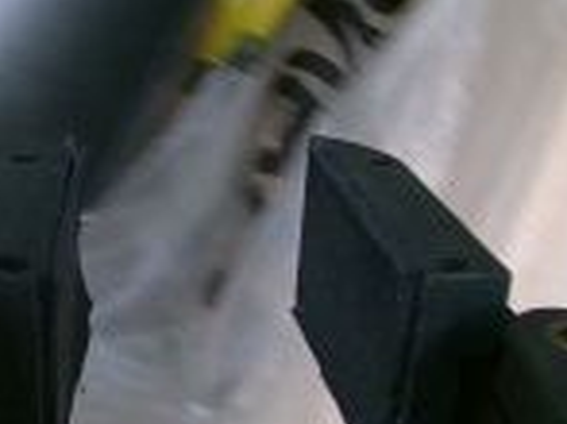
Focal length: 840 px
Comparing the surface at (333, 121) with the surface at (36, 252), the nearer to the camera is the surface at (36, 252).
The surface at (206, 260) lies at roughly eighteen centimetres from the camera.
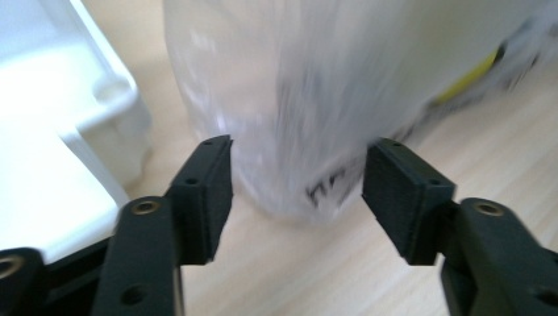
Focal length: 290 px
Comparing the surface at (105, 30) with the surface at (29, 237), the nearer to the camera is the surface at (29, 237).
The surface at (148, 228) lies at roughly seven centimetres from the camera.
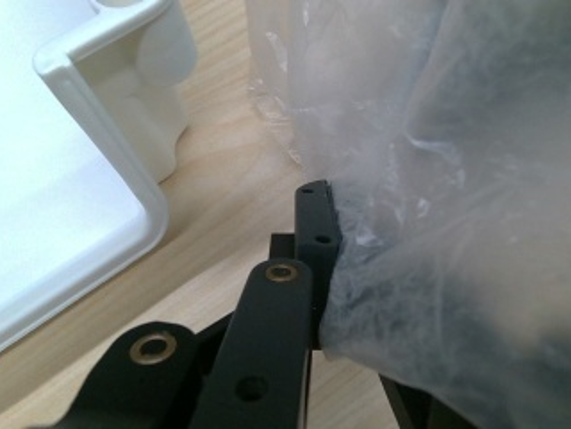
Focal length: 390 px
Comparing the surface at (34, 353) with the surface at (200, 95), the nearer to the camera is the surface at (34, 353).
The surface at (24, 59) lies at roughly eighteen centimetres from the camera.
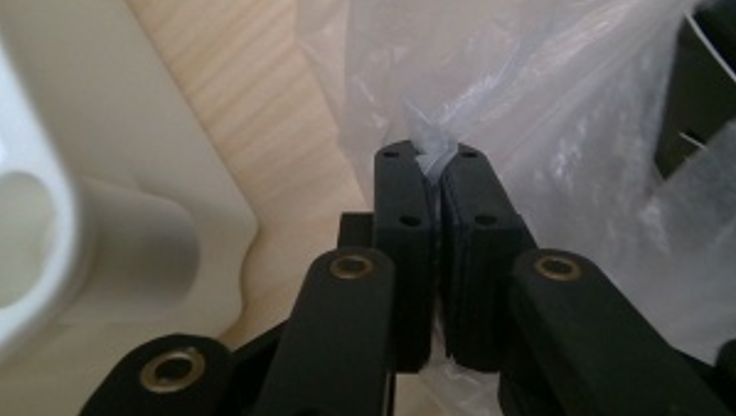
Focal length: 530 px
Comparing the surface at (28, 178) with the surface at (464, 28), the nearer to the camera is the surface at (28, 178).
The surface at (321, 308) lies at roughly seven centimetres from the camera.
